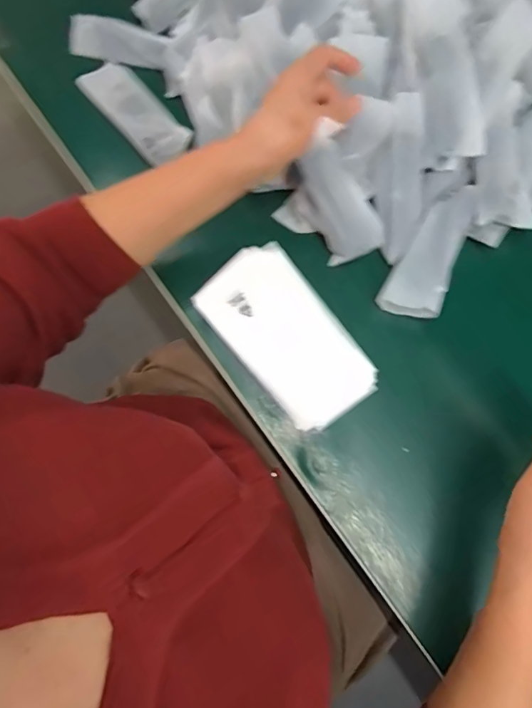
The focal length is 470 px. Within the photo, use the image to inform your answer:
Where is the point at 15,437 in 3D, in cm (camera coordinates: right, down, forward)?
(-13.2, 4.4, 25.3)

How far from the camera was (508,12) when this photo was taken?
0.407 metres

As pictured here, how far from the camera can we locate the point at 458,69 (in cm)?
41.2

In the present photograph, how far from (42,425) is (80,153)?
0.609 m

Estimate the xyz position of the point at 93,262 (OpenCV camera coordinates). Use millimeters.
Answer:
(-146, -79, 401)

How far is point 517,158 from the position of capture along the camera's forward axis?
42.9 centimetres

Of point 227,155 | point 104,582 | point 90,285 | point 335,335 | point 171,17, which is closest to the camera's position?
point 104,582

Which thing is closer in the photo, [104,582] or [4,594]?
[4,594]

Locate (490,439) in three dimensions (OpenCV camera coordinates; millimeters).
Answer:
(227, 85, 462)

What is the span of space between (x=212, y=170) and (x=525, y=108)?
35.0 cm

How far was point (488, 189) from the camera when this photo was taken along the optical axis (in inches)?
17.01

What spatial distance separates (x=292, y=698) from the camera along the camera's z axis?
0.255m

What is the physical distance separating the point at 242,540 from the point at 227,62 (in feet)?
1.468

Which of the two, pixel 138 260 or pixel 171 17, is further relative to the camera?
pixel 171 17

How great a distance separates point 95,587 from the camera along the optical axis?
22.3cm

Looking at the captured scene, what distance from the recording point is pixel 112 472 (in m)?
0.270

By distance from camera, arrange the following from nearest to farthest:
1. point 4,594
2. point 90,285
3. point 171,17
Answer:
1. point 4,594
2. point 90,285
3. point 171,17

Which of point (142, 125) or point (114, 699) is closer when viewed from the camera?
point (114, 699)

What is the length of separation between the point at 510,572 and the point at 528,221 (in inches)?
12.29

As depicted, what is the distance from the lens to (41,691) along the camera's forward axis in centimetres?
18.6

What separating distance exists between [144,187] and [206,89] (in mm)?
183

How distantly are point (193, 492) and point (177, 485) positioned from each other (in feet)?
0.036

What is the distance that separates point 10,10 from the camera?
2.006 ft
